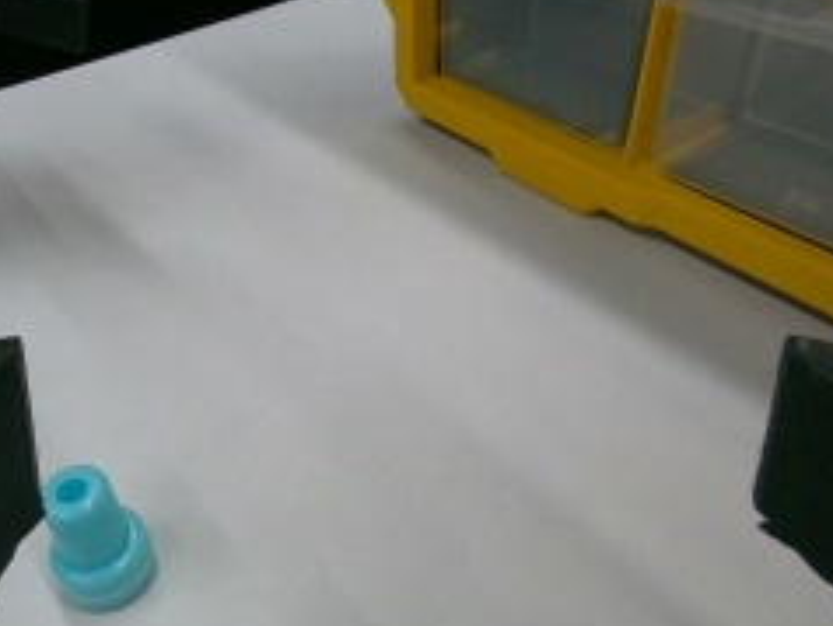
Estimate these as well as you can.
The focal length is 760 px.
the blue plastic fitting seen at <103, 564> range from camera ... 19.4 centimeters
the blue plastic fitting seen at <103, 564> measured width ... 2.4 centimeters
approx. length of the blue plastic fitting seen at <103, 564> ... 3.9 centimeters
